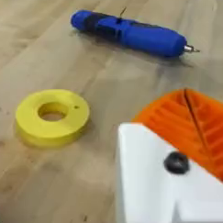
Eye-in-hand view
**Question:** Report the longest visible dimension of the screwdriver at pixel x=127, y=34.
**Answer:** ~0.227m

**Question:** Estimate the camera's range to the screwdriver at pixel x=127, y=34.
**Answer:** ~0.545m

**Question:** I'm about to grab the screwdriver at pixel x=127, y=34. How wide is it?
**Answer:** ~0.045m

